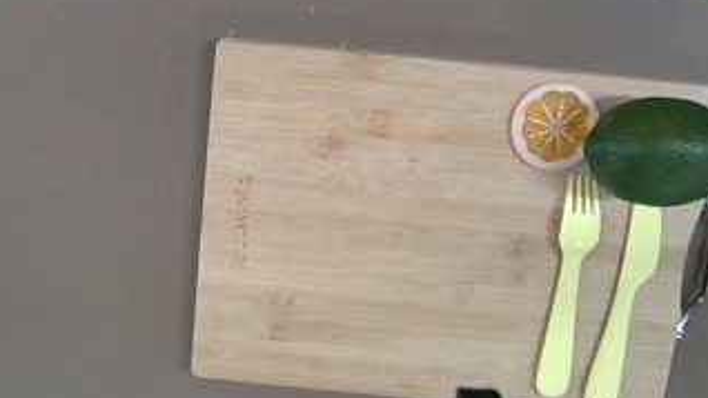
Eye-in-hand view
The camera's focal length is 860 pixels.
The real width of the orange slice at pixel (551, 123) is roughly 4.8 centimeters.
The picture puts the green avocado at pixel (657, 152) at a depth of 49.6 centimeters.
